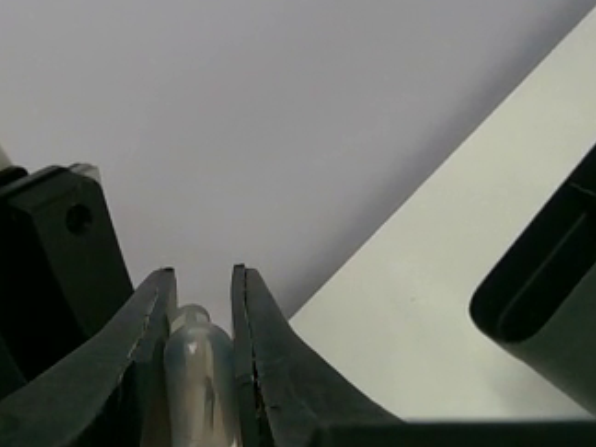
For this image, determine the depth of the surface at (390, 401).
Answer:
524 mm
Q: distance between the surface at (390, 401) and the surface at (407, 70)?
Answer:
281 mm
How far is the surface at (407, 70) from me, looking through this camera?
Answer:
634 mm
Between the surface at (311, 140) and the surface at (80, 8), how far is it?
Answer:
225 mm
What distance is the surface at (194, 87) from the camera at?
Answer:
594 mm
